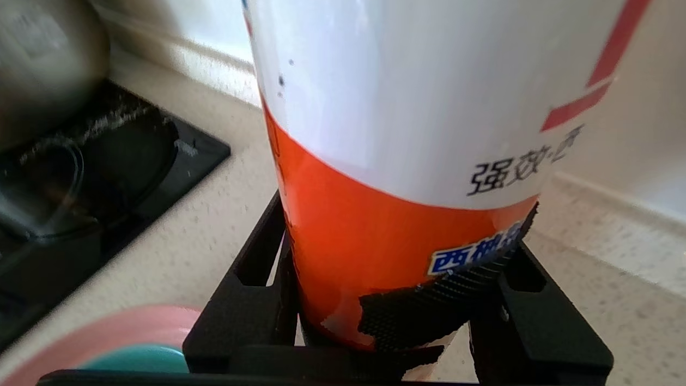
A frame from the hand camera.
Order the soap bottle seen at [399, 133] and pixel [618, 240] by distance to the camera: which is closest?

The soap bottle seen at [399, 133].

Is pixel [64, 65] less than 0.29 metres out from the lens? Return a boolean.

False

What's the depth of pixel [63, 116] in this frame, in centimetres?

38.1 centimetres.

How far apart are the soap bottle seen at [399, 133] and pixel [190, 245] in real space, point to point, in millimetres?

259 millimetres.

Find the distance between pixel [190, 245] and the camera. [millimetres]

271 millimetres.

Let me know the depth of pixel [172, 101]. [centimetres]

39.9 centimetres.

